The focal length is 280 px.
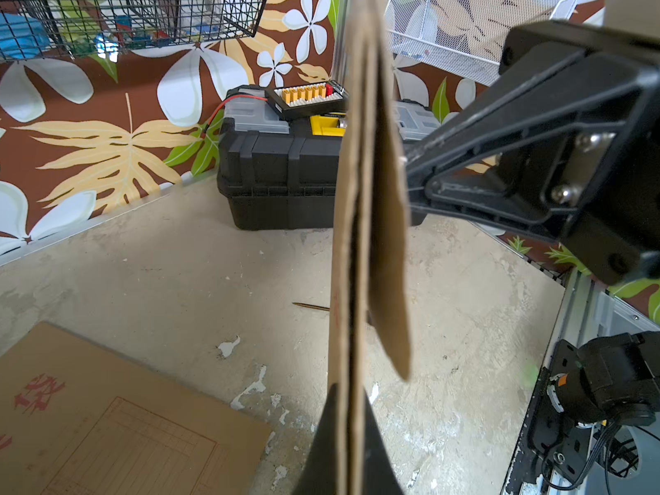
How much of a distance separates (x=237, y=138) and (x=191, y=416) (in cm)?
34.8

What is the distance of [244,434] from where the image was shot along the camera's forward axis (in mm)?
346

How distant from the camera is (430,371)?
41.9cm

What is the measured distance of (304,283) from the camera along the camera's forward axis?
48.8 centimetres

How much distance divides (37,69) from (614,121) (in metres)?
0.597

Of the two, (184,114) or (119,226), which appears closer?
(119,226)

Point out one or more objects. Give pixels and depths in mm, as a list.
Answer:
- black toolbox (281, 171): 445 mm

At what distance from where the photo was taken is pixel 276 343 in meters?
0.421

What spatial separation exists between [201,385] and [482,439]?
1.267 feet

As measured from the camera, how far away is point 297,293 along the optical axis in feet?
1.558

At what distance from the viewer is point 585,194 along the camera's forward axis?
9.9 centimetres

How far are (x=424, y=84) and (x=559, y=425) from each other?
2.168ft

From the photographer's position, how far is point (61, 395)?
354mm

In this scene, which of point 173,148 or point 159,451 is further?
point 173,148

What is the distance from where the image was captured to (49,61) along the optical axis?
39.5 cm

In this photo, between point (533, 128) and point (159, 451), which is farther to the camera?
point (159, 451)

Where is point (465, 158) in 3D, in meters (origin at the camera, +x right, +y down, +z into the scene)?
(0.050, -0.031, 0.098)

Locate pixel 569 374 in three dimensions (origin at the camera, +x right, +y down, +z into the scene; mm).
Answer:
(353, 175, 383)
